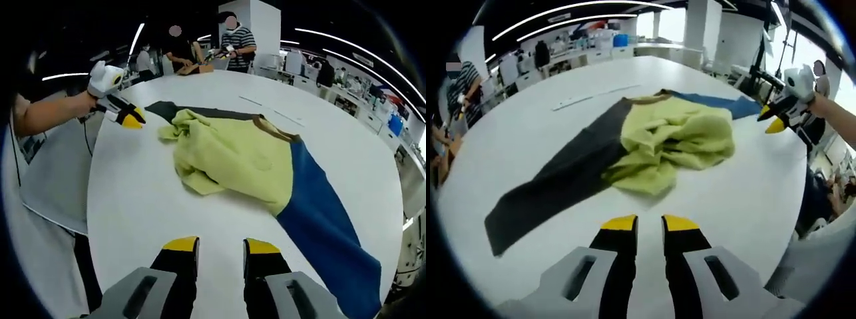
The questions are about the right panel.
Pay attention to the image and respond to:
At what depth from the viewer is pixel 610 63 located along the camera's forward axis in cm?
68.2

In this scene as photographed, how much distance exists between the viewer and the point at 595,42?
1.670 metres

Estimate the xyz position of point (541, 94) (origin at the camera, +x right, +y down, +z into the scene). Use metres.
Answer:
(-0.456, -0.261, 0.423)

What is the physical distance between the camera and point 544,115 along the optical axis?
0.307m

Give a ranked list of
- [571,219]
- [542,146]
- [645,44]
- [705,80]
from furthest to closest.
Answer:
1. [645,44]
2. [705,80]
3. [542,146]
4. [571,219]

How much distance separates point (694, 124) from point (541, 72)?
7.805 feet

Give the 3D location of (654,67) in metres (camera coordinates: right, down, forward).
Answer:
(0.028, -0.451, 0.613)

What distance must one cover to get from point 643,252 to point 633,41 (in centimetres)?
495.0

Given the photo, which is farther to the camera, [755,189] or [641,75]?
[641,75]

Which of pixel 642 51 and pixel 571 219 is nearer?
pixel 571 219

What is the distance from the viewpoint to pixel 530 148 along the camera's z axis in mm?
223

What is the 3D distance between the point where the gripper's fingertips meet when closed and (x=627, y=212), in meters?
0.048

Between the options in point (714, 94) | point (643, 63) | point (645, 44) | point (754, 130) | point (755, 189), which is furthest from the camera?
point (645, 44)

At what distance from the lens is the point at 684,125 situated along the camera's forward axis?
19.9 centimetres

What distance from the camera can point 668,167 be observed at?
193 millimetres

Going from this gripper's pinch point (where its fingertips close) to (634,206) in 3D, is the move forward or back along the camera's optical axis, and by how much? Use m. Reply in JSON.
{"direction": "forward", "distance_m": 0.043}

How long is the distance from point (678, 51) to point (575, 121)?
3078 millimetres

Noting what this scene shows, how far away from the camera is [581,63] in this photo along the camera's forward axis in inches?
72.61

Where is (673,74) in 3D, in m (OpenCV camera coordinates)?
(0.113, -0.365, 0.542)

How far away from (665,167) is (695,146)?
5.9 centimetres

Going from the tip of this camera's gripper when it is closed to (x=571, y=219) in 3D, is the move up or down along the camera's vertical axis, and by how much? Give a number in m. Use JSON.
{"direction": "down", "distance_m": 0.030}

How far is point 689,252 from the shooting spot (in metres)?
0.060

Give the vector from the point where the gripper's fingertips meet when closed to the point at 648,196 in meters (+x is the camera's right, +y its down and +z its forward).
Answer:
(0.003, 0.001, 0.053)

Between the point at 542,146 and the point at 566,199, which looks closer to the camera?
the point at 566,199

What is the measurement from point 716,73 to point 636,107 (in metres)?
3.213

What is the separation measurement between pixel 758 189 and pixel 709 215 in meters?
0.113

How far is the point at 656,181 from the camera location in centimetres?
17.5
